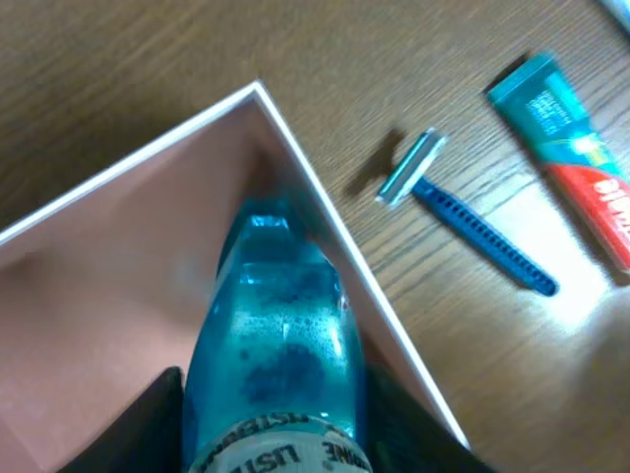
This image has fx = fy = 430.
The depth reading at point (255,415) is 7.1 centimeters.
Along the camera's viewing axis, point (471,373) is 25.1 centimeters out.
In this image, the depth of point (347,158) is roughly 22.3 centimeters.
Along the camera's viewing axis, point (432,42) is 22.3 centimeters out.
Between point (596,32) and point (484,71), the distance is 6.4 centimeters.
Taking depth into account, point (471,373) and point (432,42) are 18.2 centimeters apart.
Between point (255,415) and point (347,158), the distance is 16.9 centimeters.
